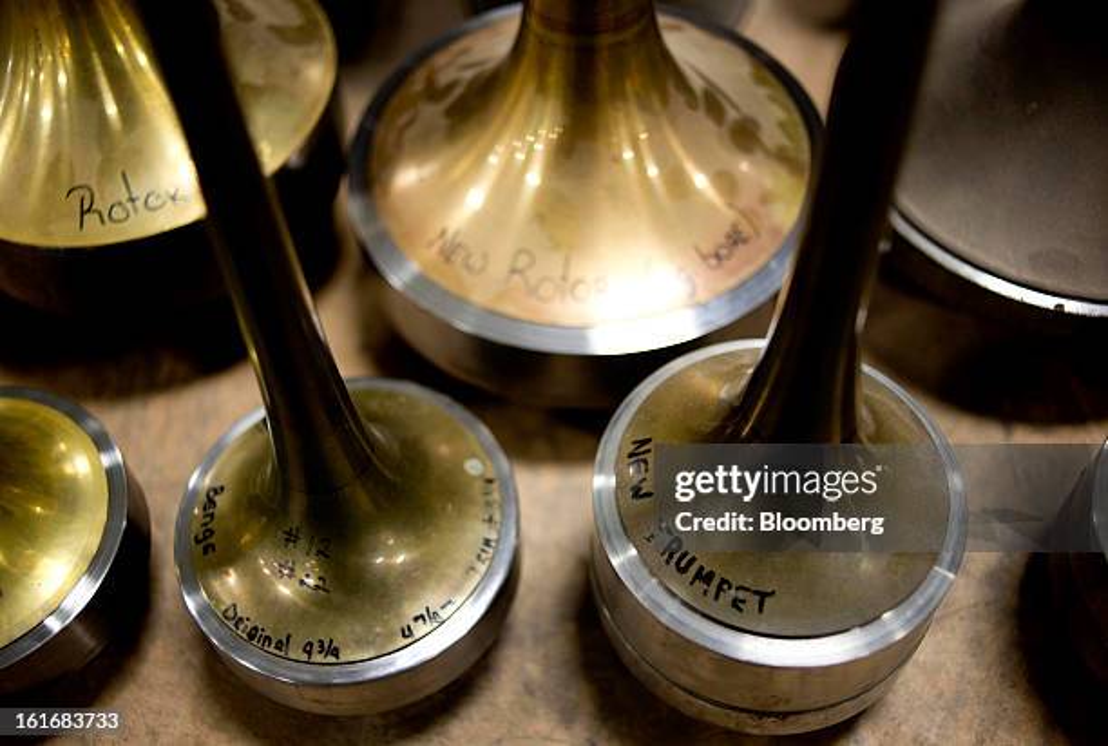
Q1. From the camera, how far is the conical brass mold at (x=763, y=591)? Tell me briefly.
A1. Looks like 66.2cm.

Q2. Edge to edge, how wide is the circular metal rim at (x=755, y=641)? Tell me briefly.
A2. 12.8cm, roughly.

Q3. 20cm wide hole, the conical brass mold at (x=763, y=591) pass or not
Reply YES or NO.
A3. YES.

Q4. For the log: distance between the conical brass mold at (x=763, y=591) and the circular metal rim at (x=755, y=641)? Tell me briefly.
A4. Approximately 1.8cm.

